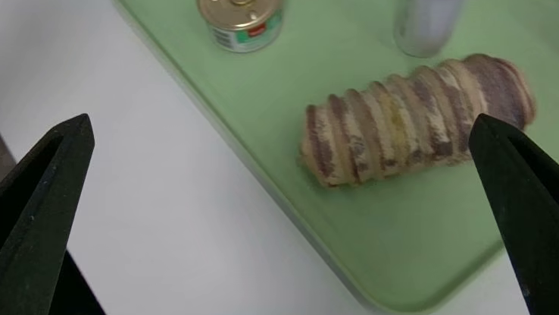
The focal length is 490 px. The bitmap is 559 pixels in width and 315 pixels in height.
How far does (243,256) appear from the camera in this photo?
0.339 metres

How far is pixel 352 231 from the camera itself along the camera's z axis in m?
0.337

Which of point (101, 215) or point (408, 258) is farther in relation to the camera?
point (101, 215)

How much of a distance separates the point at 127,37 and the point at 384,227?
26.1cm

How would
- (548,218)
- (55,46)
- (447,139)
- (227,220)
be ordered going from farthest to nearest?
1. (55,46)
2. (227,220)
3. (447,139)
4. (548,218)

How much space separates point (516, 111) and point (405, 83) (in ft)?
0.234

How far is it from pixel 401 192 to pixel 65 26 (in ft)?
1.038

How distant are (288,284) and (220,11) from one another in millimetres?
205

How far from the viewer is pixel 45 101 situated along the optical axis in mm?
395

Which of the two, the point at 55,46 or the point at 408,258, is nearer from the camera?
the point at 408,258

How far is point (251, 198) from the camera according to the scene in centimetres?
35.3

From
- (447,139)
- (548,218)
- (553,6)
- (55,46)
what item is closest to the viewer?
(548,218)

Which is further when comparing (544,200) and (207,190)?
(207,190)

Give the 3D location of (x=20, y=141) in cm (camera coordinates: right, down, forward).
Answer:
(-21.2, -1.3, 38.3)

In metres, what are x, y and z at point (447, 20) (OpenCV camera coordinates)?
(0.111, -0.092, 0.339)

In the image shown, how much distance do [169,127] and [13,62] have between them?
163 millimetres

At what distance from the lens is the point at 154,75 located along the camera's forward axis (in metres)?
0.396

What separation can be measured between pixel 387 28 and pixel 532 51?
0.346 feet

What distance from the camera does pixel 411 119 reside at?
319mm

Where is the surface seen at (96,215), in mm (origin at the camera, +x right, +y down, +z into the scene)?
(-137, 43, 356)

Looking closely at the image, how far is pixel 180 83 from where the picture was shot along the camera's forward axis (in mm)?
386

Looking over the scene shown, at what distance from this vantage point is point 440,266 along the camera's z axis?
32.6cm

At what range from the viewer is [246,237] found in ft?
1.126
